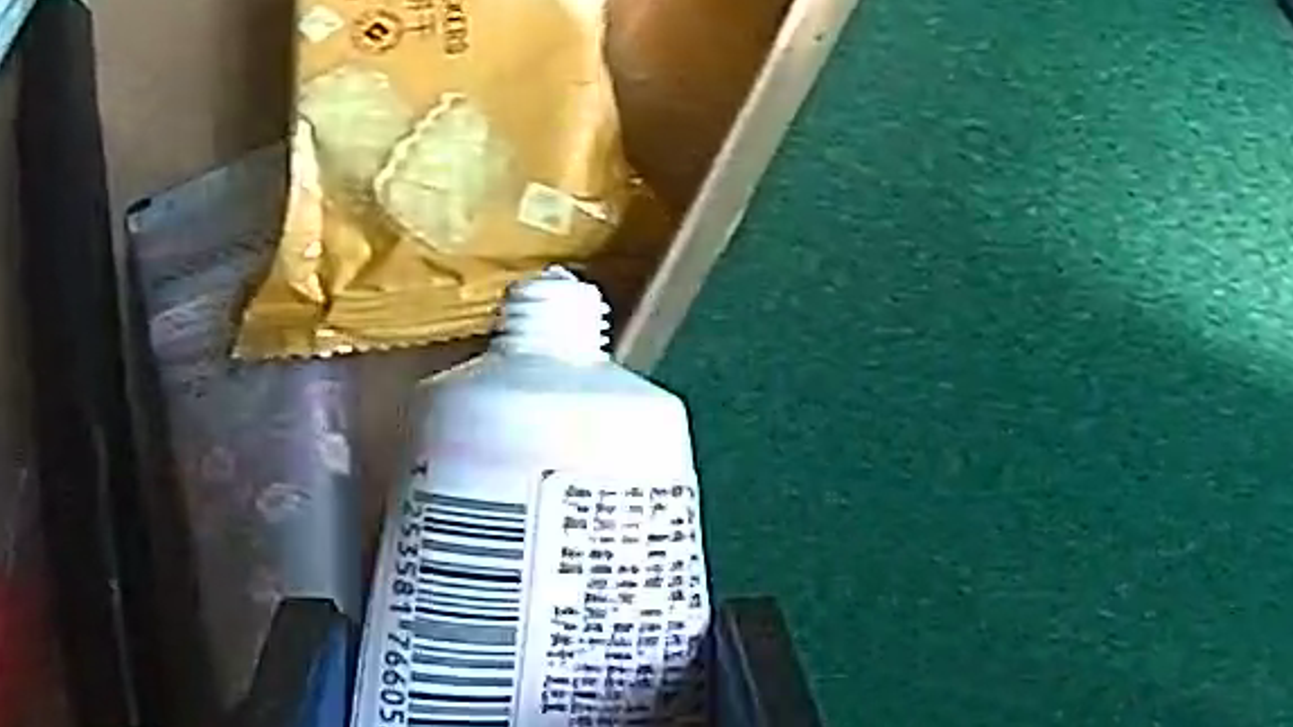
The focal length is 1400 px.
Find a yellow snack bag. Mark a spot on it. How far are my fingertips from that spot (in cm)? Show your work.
Where the fingertips would meet: pixel (549, 665), depth ≈ 12.9 cm
Yellow snack bag: pixel (459, 156), depth ≈ 18.2 cm
Forward = object depth - fingertip depth = 18.2 - 12.9 = 5.3 cm
Right of the fingertips ≈ -1.1 cm
Down from the fingertips ≈ -5.3 cm
Straight-line distance = sqrt(forward^2 + right^2 + down^2) = sqrt(5.3^2 + (-1.1)^2 + (-5.3)^2) = 7.6 cm
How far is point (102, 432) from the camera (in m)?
0.203
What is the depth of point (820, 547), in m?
0.181
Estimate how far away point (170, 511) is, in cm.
20.1
